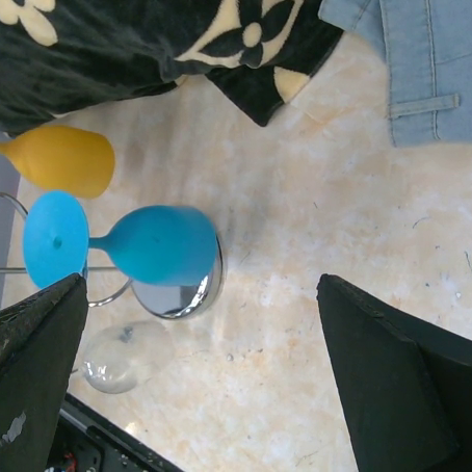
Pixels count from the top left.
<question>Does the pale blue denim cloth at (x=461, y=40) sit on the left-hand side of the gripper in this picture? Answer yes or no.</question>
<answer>No.</answer>
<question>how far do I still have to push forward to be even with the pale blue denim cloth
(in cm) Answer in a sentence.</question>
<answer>To be level with the pale blue denim cloth, the gripper must still advance 26.2 cm.</answer>
